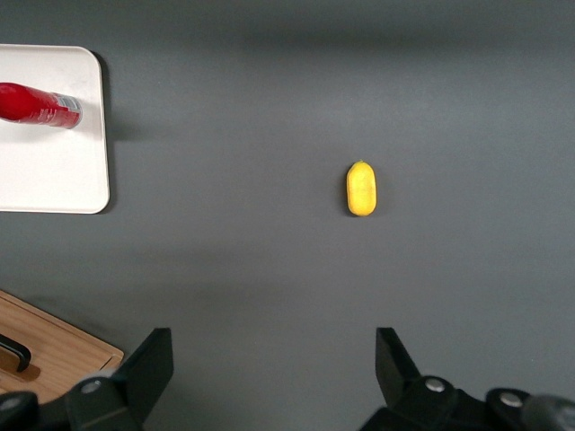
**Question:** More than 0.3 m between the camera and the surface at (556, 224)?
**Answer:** yep

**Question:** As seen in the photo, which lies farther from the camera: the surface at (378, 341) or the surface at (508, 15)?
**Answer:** the surface at (508, 15)

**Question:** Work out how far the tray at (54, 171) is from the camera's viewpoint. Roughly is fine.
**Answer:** around 0.58 m

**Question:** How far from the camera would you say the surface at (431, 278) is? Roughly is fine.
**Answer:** around 0.61 m

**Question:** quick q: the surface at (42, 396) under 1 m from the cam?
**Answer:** yep

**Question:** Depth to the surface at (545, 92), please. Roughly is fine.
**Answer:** around 0.55 m

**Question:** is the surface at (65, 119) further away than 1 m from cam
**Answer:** nope

